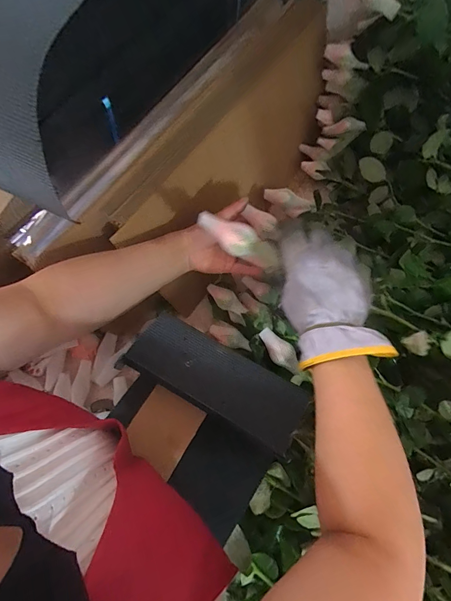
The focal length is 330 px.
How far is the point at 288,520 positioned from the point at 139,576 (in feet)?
0.81

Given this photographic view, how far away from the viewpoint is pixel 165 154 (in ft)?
1.78

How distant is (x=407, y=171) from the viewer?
2.034ft

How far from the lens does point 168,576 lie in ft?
0.67

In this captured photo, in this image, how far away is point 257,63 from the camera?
616 mm

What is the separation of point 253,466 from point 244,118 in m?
0.54

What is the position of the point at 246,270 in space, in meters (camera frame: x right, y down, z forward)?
(0.036, -0.045, 0.531)

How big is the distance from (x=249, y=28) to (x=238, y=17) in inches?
0.96

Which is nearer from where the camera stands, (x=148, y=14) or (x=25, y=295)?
(x=25, y=295)

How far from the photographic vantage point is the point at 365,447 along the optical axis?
269 millimetres

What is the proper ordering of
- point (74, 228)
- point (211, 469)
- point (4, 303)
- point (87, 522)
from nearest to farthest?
point (87, 522) < point (4, 303) < point (211, 469) < point (74, 228)

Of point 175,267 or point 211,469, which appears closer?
point 211,469

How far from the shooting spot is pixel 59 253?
47.4 cm

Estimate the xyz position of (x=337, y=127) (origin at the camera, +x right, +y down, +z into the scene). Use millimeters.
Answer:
(224, -336, 670)

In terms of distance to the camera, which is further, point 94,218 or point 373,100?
point 373,100

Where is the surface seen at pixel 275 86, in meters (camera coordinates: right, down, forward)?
(0.092, -0.372, 0.610)

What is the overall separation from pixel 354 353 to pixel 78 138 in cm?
45.7

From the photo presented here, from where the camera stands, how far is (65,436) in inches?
10.71

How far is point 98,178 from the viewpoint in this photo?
488 mm

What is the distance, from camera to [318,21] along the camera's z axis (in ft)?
2.12

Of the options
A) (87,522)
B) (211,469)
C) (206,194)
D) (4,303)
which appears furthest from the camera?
(206,194)

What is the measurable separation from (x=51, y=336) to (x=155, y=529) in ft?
0.80

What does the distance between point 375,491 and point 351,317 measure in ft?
0.55
